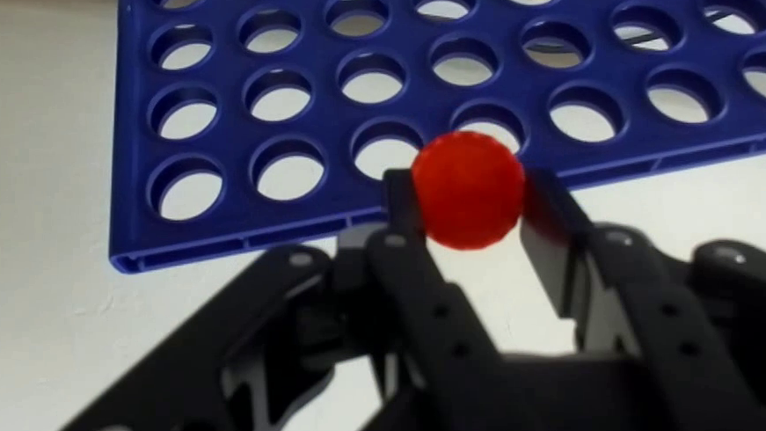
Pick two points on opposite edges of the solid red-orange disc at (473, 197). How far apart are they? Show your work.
True size ≈ 3.0 cm
Endpoints: (457, 131), (485, 247)
Size in the image = sqrt((485 - 457)^2 + (247 - 131)^2) = 119 px
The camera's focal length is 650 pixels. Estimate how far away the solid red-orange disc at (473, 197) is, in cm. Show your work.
Depth = focal length * true size / size in the image = 650 * 3.0 / 119 = 16.4 cm
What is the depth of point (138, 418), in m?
0.083
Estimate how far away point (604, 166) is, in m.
0.208
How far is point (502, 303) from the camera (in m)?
0.452
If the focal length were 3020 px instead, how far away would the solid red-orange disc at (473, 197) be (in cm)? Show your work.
Depth = focal length * true size / size in the image = 3020 * 3.0 / 119 = 76.1 cm
